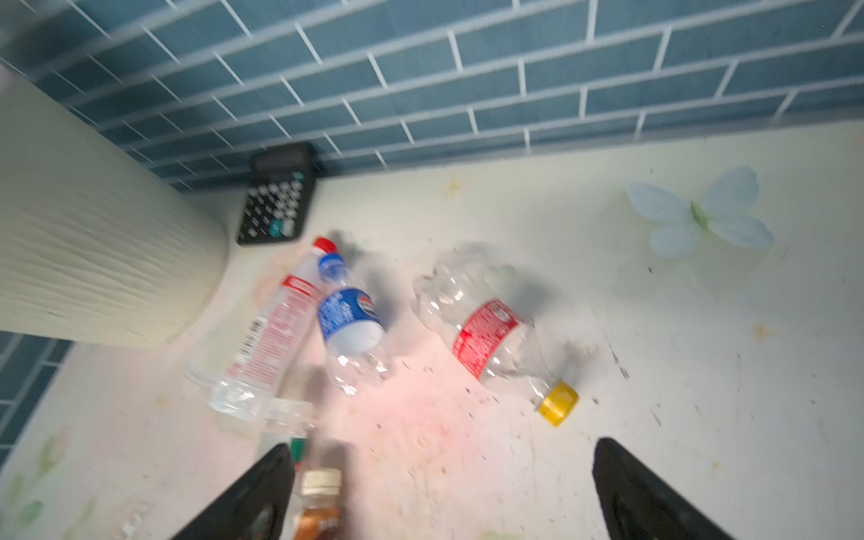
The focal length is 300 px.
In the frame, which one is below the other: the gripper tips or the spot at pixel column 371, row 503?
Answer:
the spot at pixel column 371, row 503
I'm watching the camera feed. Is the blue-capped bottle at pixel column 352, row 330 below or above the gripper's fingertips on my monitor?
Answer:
above
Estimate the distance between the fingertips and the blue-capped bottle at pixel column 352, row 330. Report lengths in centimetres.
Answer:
20.5 centimetres
